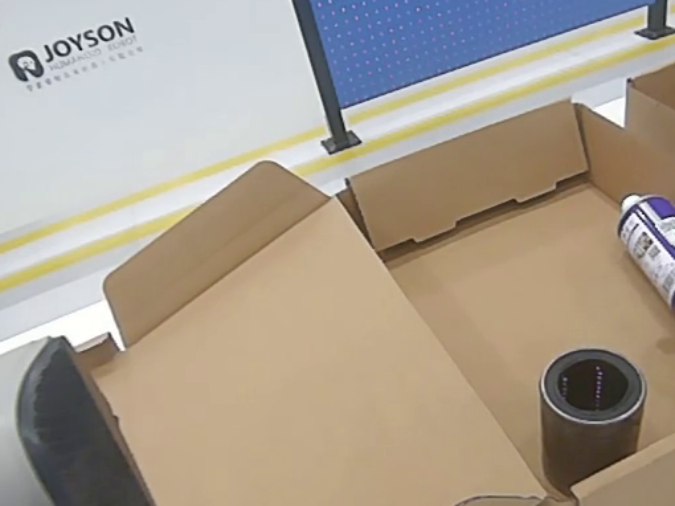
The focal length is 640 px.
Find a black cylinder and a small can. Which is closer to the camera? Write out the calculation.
Black cylinder: pixel (592, 390), depth ≈ 32.5 cm
Small can: pixel (657, 233), depth ≈ 42.5 cm
Comparison: 32.5 < 42.5
Closer: black cylinder
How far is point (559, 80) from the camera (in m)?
2.501
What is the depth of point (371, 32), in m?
2.334
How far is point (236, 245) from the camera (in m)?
0.491
